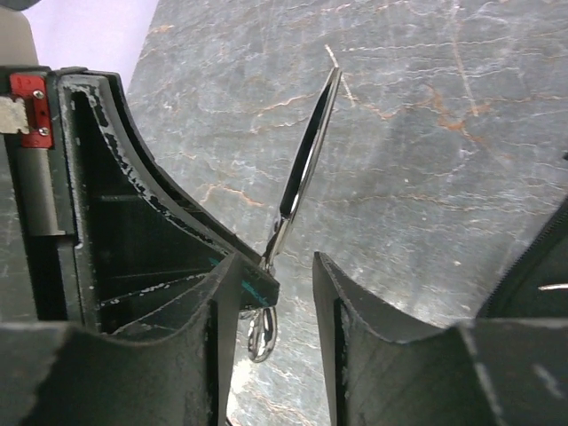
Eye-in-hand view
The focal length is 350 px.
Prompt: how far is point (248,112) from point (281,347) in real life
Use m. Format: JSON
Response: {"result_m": 0.224}

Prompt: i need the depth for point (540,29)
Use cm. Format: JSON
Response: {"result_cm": 20.0}

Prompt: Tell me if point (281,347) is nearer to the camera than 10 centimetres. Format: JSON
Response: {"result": false}

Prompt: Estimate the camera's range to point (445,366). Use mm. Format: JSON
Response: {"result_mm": 39}

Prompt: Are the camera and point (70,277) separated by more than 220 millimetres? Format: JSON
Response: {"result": false}

